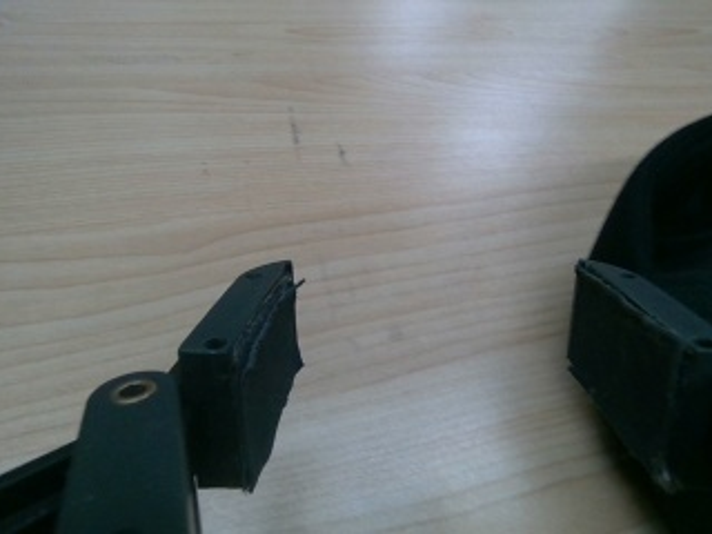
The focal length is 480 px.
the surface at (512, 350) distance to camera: 17 cm
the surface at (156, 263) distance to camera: 18 cm
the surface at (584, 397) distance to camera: 16 cm
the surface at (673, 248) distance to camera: 18 cm
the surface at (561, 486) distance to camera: 14 cm
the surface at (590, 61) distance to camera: 31 cm
